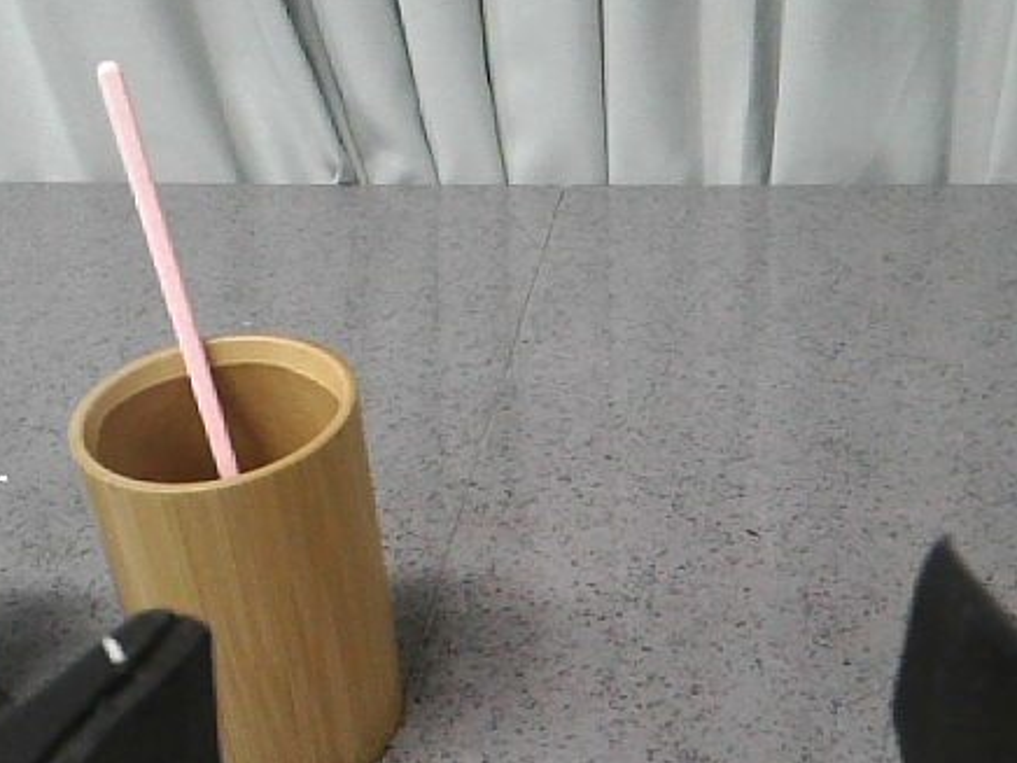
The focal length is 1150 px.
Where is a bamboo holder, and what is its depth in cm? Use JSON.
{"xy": [267, 554], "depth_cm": 31.7}
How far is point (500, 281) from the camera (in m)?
0.676
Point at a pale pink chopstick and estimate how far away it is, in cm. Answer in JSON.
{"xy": [110, 82], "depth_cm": 34.5}
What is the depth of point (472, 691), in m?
0.407
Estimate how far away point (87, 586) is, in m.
0.469
